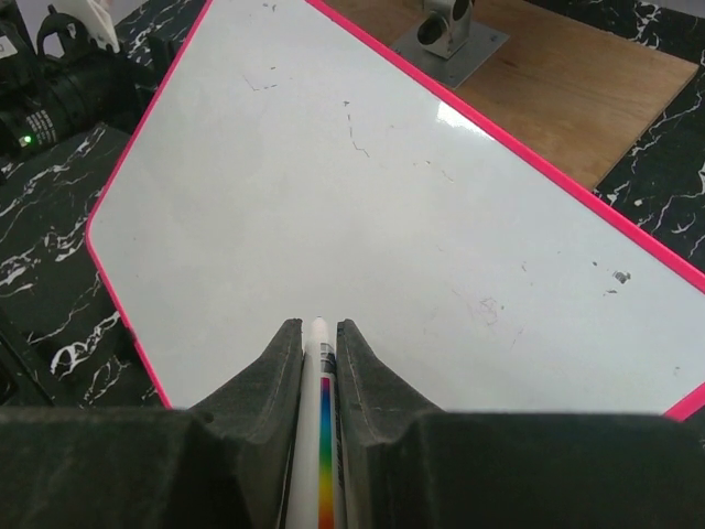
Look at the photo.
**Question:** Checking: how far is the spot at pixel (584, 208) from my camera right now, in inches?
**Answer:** Roughly 8.7 in.

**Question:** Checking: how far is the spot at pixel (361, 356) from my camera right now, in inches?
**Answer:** Roughly 4.3 in.

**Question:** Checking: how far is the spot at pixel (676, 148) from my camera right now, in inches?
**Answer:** Roughly 17.8 in.

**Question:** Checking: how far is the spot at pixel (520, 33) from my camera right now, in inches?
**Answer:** Roughly 20.9 in.

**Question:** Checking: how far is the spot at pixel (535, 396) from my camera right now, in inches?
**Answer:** Roughly 8.8 in.

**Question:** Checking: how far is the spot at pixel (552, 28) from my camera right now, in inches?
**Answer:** Roughly 20.9 in.

